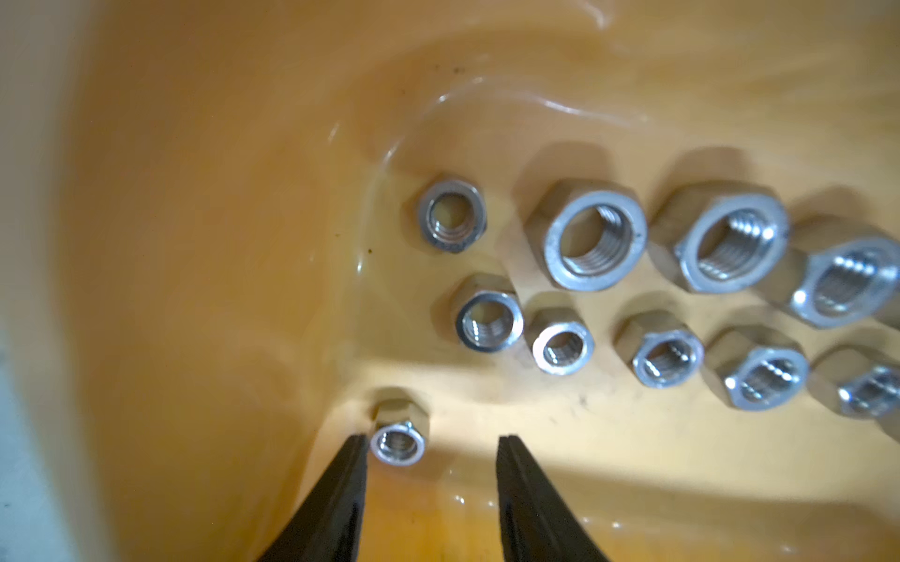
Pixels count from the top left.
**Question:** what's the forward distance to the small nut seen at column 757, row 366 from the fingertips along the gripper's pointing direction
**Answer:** 9 mm.

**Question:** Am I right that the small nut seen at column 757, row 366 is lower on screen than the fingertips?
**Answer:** No.

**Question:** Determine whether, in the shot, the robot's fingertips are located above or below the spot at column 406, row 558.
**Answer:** Above.

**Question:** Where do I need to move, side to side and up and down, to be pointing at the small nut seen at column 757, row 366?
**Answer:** Right: 95 mm, then up: 23 mm.

